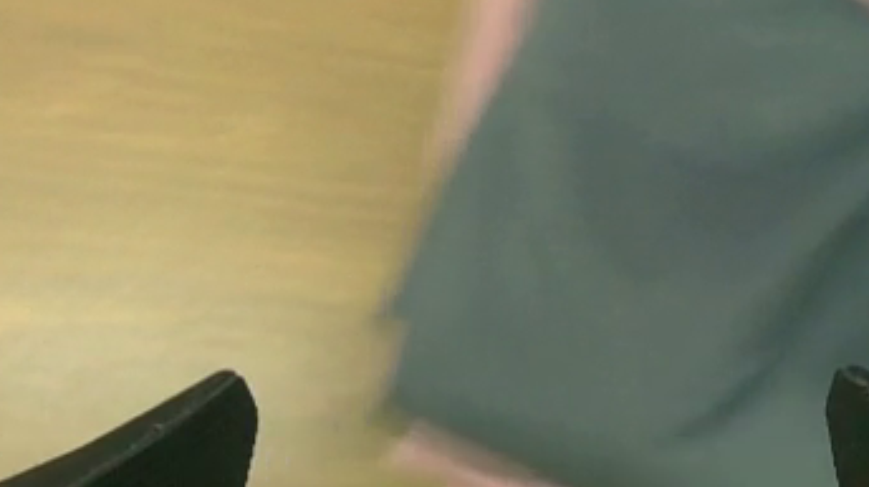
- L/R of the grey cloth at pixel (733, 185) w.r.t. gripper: right
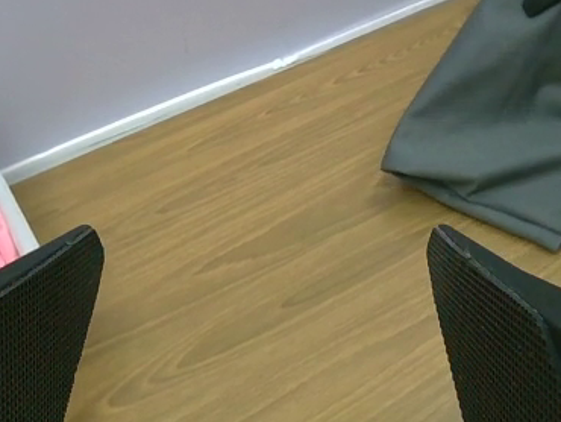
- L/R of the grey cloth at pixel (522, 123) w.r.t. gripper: right
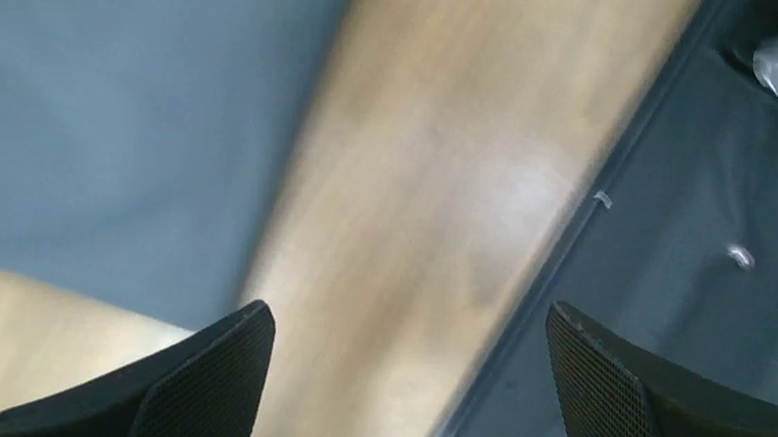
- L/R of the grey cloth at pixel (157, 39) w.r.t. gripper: left
